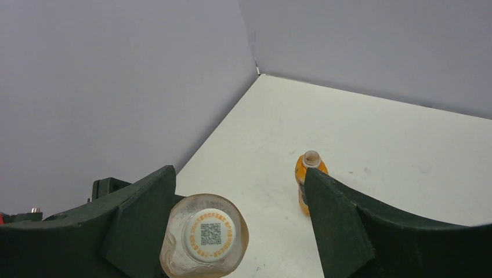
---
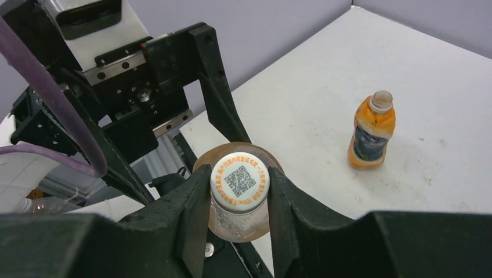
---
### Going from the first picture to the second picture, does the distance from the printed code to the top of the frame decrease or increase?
decrease

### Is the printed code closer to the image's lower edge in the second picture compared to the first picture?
no

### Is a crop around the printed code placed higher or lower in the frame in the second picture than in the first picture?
higher

